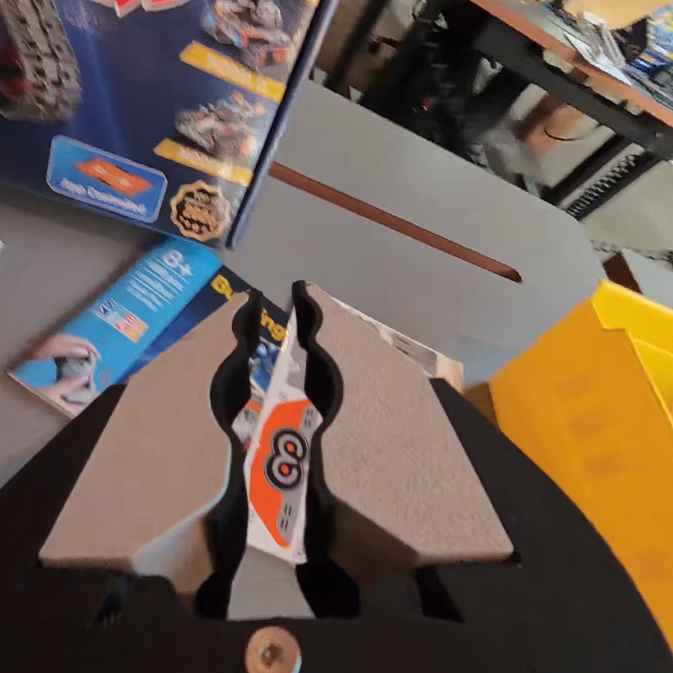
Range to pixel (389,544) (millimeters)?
67 millimeters from the camera.
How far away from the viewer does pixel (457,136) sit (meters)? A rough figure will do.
It's about 1.99 meters away.
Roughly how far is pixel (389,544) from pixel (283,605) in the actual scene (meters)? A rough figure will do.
That's roughly 0.16 meters.
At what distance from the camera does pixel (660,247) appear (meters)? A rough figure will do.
Looks like 3.12 meters.
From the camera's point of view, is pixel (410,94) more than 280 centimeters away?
no
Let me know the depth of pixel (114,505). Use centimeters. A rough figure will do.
The depth is 7 centimeters.
